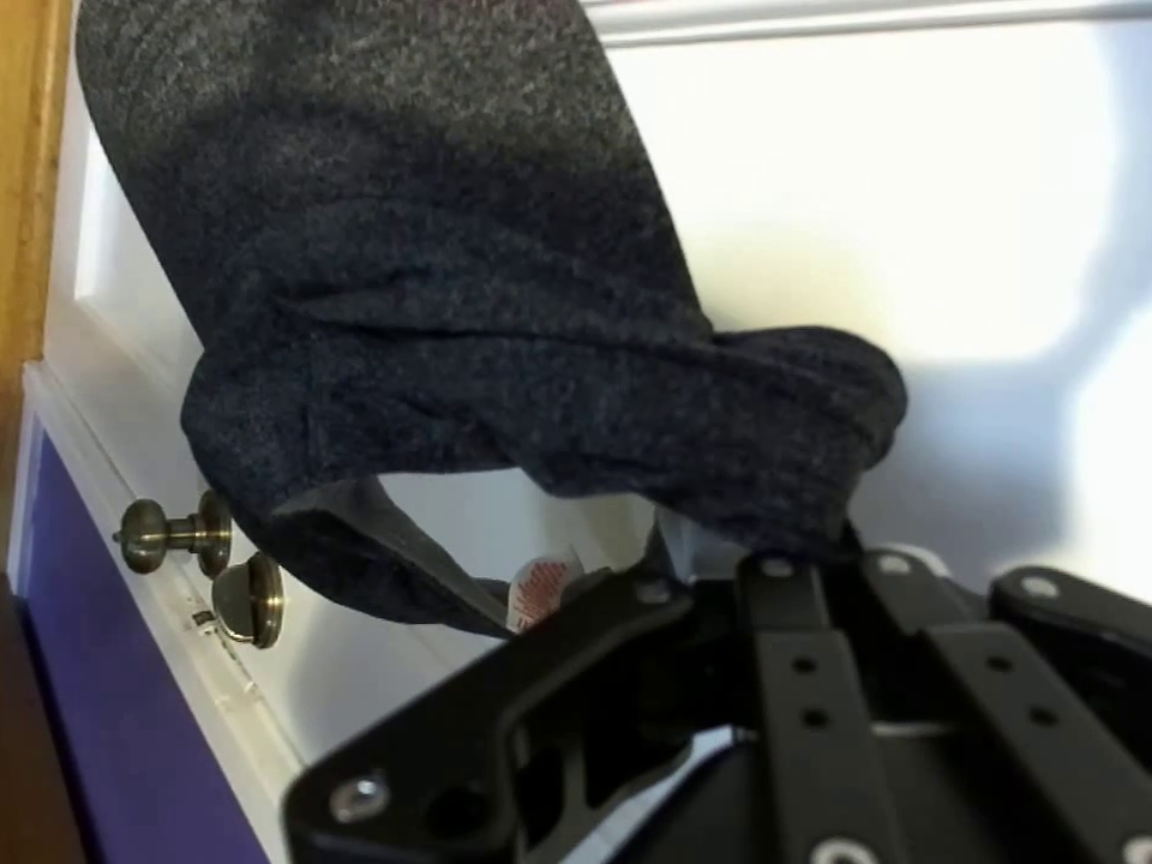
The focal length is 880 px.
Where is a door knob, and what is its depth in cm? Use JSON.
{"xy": [247, 586], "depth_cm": 57.2}
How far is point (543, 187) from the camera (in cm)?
14.7
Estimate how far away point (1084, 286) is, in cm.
22.0
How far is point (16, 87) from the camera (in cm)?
128.6
